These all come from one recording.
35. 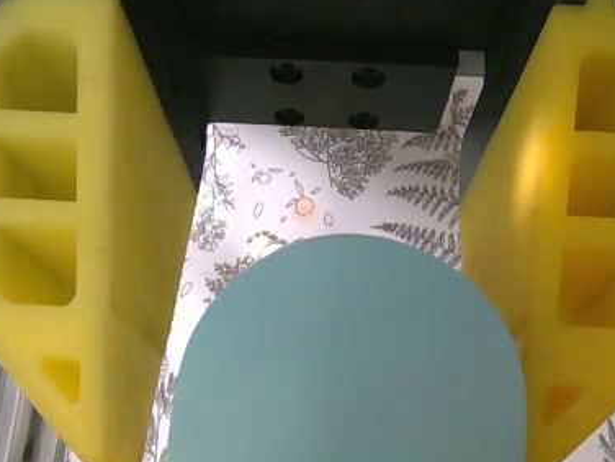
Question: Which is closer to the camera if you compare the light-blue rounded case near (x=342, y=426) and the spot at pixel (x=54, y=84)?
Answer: The light-blue rounded case near (x=342, y=426).

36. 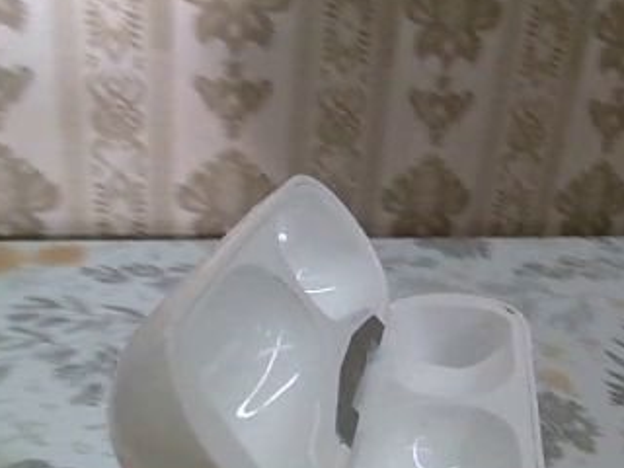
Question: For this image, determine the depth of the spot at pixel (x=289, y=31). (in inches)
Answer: 19.5 in.

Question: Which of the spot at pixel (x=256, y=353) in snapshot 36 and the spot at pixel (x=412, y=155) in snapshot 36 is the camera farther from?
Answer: The spot at pixel (x=412, y=155) in snapshot 36.

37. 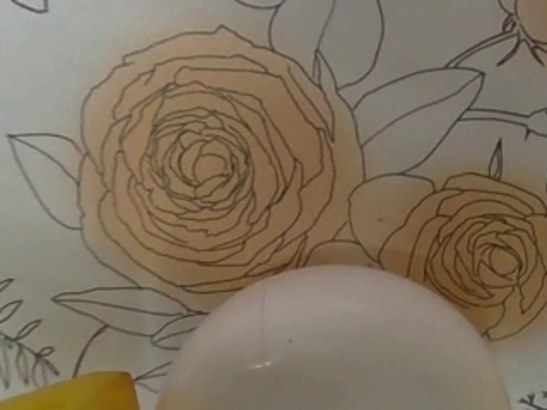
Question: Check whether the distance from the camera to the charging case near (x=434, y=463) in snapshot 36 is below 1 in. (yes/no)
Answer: No.

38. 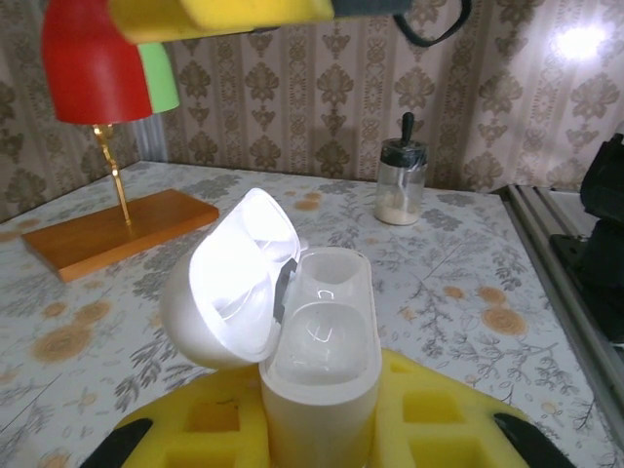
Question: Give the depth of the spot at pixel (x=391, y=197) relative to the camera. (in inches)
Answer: 20.6 in.

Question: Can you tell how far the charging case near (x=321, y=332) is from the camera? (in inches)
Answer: 2.8 in.

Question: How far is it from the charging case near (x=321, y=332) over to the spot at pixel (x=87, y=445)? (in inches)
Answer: 10.2 in.

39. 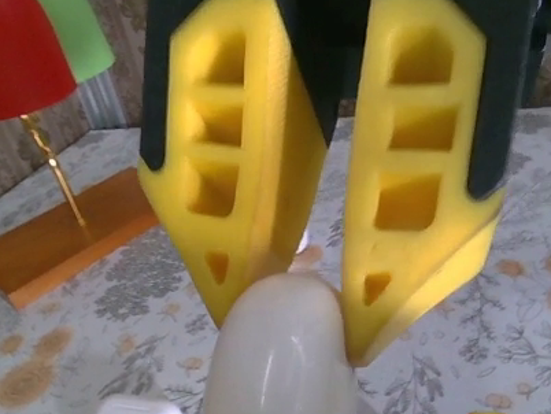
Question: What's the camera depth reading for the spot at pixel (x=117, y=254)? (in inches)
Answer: 20.5 in.

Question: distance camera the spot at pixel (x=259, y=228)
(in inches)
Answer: 4.0 in.

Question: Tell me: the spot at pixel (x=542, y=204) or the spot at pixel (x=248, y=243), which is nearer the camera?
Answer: The spot at pixel (x=248, y=243).

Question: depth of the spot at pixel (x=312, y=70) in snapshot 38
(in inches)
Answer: 26.9 in.

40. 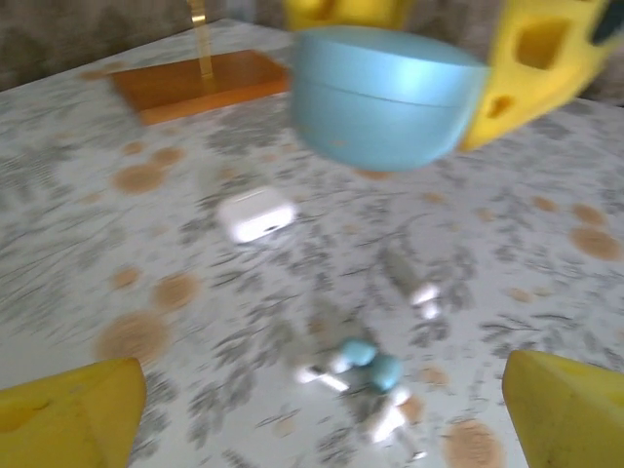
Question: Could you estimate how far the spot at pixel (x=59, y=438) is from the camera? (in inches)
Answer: 2.6 in.

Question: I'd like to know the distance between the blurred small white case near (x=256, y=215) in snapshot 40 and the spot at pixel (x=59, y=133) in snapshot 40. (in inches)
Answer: 10.4 in.

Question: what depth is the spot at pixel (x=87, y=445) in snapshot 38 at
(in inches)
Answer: 9.7 in.

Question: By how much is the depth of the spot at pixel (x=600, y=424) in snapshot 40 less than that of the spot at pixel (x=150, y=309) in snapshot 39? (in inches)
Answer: 14.7 in.

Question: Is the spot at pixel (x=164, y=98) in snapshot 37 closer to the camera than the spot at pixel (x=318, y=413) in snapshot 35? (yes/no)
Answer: No.

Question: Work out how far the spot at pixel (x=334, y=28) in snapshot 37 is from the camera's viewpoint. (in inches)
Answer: 3.6 in.

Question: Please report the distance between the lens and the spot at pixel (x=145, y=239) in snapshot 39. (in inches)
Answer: 21.2 in.

